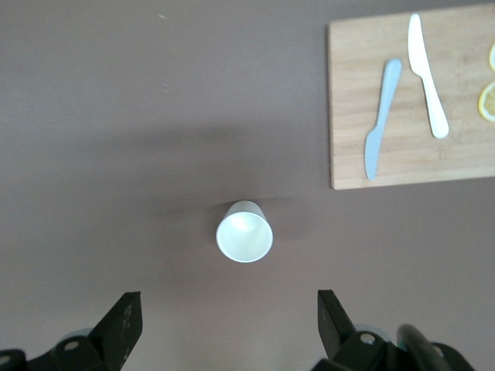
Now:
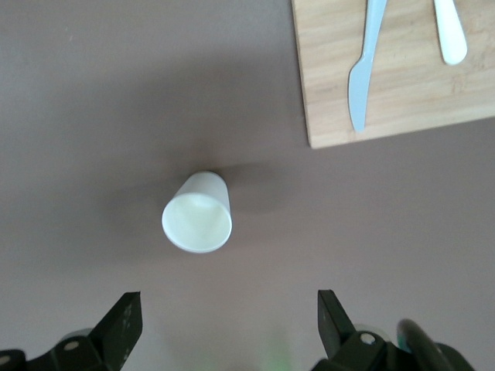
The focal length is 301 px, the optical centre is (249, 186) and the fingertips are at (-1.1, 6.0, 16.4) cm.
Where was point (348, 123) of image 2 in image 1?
[363, 172]
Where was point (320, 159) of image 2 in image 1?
[340, 199]
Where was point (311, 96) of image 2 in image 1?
[337, 149]
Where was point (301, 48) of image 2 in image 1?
[333, 115]
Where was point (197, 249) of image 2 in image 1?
[239, 260]
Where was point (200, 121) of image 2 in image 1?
[249, 161]
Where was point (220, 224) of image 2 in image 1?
[261, 241]
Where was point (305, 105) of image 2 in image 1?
[331, 156]
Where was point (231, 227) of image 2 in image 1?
[271, 243]
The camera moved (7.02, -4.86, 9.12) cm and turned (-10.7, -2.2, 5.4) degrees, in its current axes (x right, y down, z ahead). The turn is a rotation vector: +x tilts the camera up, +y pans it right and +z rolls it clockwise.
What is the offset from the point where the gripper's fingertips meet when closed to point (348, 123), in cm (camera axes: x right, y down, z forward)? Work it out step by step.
Same point in image 1: (363, 172)
Lens distortion: small
With the camera's turn undone = (363, 172) rotated by (10.7, 2.2, -5.4) degrees = (376, 102)
Parallax in x = 376 - 348 = 28 px
Pixels from centre = 376 - 249 = 127 px
Depth = (focal length * move right - pixels from centre * move ahead) / parallax = (301 * 7.02 - 127 * 9.12) / 28 = (2113.02 - 1158.24) / 28 = 954.78 / 28 = 34.1 cm
Right of the camera = (x - centre x) * depth / focal length = (348 - 249) * 34.1 / 301 = 11.2 cm
Down from the camera = (y - centre y) * depth / focal length = (123 - 186) * 34.1 / 301 = -7.1 cm
From the fingertips = (right, down, depth) - fingertips = (11.2, -7.1, 34.1) - (-1.1, 6.0, 16.4) = (12.3, -13.1, 17.7) cm
Between the fingers? no
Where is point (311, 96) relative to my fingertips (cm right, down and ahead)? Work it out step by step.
Same point in image 1: (337, 149)
Lens distortion: small
With the camera's turn undone = (337, 149) rotated by (10.7, 2.2, -5.4) degrees = (347, 80)
Parallax in x = 347 - 311 = 36 px
Pixels from centre = 347 - 249 = 98 px
Depth = (focal length * move right - pixels from centre * move ahead) / parallax = (301 * 7.02 - 98 * 9.12) / 36 = (2113.02 - 893.76) / 36 = 1219.26 / 36 = 33.9 cm
Right of the camera ~ 7.0 cm
Down from the camera ~ -10.3 cm
From the fingertips = (right, down, depth) - fingertips = (7.0, -10.3, 33.9) - (-1.1, 6.0, 16.4) = (8.1, -16.3, 17.5) cm
Between the fingers? no
